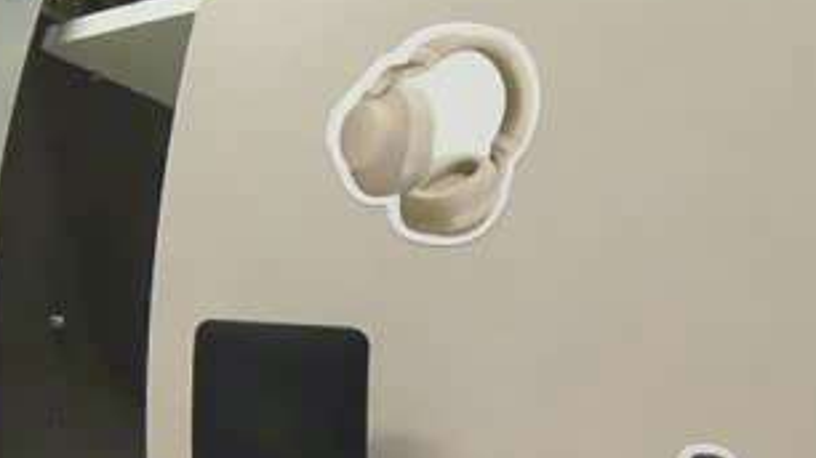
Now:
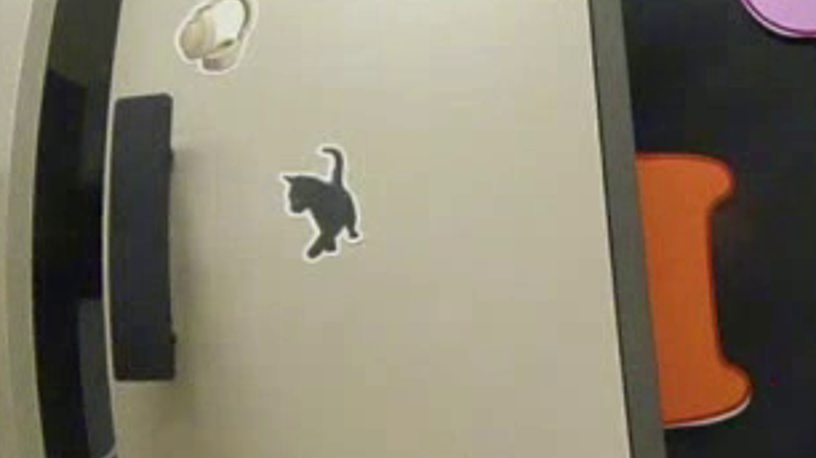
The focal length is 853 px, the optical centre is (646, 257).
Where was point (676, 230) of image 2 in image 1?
out of view
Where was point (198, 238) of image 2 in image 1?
out of view
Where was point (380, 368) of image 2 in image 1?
out of view
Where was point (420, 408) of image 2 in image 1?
out of view
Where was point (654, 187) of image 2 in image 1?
out of view
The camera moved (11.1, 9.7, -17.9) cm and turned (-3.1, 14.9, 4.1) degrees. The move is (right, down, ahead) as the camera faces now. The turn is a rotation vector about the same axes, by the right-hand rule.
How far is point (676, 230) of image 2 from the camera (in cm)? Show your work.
Same point in image 1: out of view, so can't triangulate
Depth ≈ 89.3 cm
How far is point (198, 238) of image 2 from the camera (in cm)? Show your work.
Same point in image 1: out of view, so can't triangulate
Depth ≈ 36.6 cm
